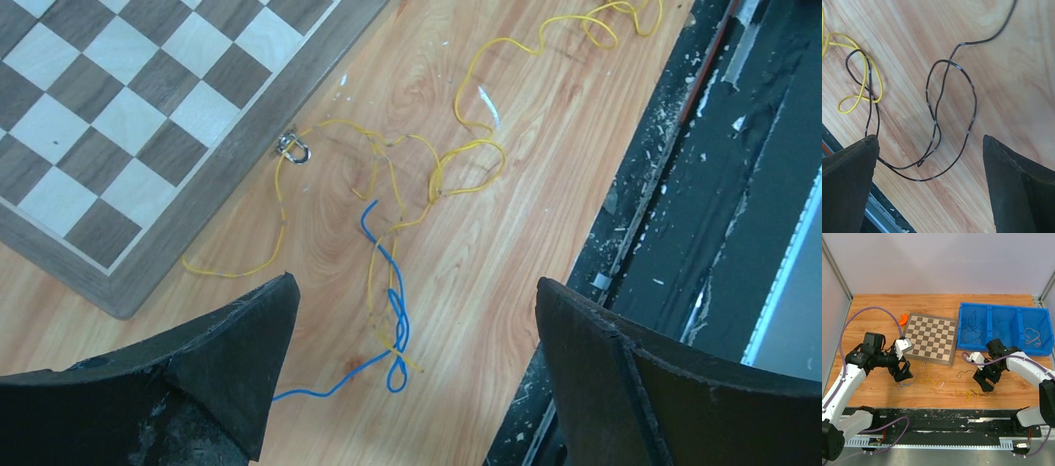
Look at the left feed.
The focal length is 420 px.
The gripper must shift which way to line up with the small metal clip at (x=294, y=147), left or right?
left
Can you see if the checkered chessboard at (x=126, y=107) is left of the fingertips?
yes
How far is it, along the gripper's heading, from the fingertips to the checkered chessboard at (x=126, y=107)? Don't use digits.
thirteen centimetres
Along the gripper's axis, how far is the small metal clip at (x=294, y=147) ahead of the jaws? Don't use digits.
fifteen centimetres
